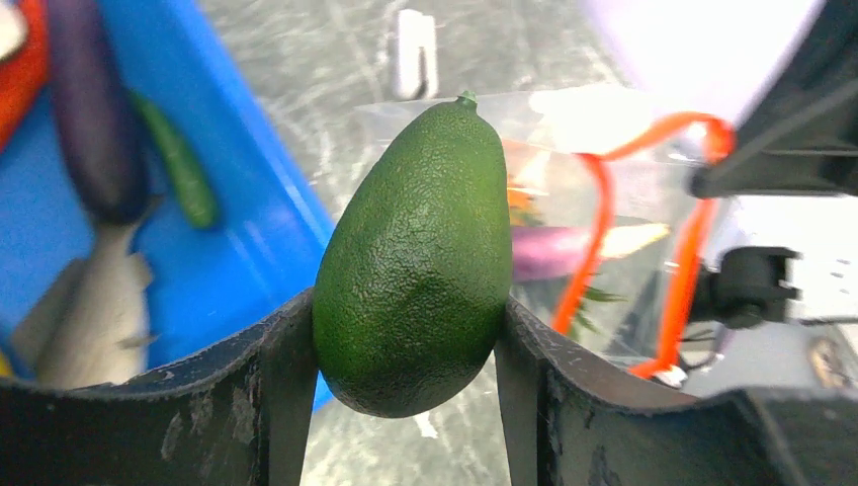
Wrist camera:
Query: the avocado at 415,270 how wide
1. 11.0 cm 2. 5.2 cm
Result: 2
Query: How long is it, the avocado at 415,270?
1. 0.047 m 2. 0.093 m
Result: 2
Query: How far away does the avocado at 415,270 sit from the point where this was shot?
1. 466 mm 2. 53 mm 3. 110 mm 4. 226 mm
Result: 3
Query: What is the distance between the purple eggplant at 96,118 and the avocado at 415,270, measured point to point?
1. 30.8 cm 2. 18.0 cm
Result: 1
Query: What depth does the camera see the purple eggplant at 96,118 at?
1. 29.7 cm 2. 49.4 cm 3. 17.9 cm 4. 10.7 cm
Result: 1
